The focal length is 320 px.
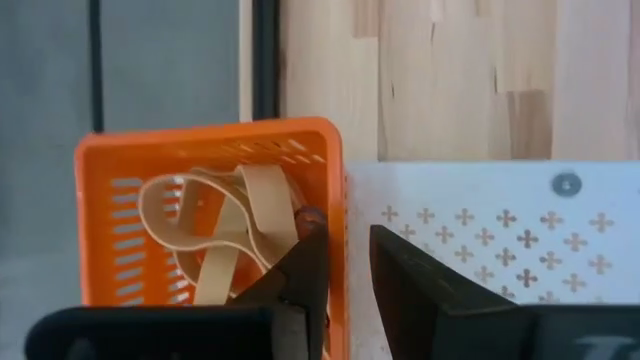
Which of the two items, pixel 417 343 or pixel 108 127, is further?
pixel 108 127

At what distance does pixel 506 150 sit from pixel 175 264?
0.808ft

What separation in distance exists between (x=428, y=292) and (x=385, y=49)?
26.1 cm

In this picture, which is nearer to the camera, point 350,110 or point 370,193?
point 370,193

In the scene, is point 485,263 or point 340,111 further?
point 340,111

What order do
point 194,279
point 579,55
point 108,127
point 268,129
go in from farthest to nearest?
point 108,127 → point 579,55 → point 194,279 → point 268,129

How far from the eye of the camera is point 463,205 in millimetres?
138

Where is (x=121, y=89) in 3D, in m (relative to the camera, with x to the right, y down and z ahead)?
(-0.977, -0.457, 1.564)

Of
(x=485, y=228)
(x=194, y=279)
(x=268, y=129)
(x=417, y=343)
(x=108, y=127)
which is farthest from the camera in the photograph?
(x=108, y=127)

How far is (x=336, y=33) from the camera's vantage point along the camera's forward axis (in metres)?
0.296

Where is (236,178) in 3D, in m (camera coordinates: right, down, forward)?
(-0.037, -0.002, 0.142)

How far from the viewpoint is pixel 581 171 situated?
0.406 ft

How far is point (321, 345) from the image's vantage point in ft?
0.255

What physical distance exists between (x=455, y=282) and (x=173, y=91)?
161.6 centimetres

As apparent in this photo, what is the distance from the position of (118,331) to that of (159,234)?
0.127 metres

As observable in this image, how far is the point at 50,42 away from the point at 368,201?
229.2 cm

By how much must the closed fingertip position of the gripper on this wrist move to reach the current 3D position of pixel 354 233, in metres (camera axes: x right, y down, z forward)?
(0.005, 0.005, 0.044)

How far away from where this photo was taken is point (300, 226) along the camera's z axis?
0.464 feet

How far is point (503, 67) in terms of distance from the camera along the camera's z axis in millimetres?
252

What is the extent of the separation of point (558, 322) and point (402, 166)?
0.114 metres

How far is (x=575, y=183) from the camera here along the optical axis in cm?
12.4

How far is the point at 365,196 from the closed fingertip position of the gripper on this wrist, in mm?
45

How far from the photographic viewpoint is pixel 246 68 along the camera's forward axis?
1.044 ft

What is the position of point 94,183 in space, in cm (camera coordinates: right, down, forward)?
(-9.7, 0.0, 13.7)

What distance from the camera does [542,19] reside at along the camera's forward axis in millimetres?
242

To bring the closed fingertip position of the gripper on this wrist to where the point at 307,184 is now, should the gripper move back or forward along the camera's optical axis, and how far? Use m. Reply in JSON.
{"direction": "forward", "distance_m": 0.043}

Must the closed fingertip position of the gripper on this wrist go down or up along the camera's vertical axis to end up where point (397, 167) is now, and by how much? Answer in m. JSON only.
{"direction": "up", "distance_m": 0.026}
